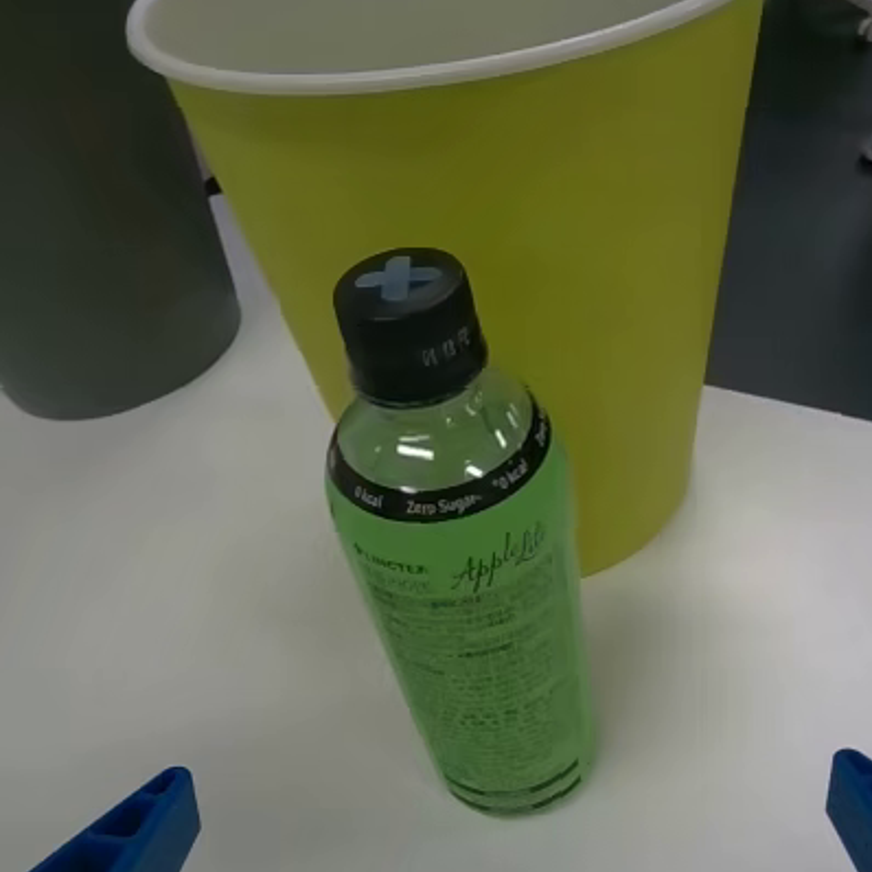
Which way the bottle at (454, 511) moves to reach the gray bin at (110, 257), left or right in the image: left.
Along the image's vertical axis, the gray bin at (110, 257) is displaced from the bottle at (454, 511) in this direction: up.
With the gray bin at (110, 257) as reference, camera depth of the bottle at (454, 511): closer.
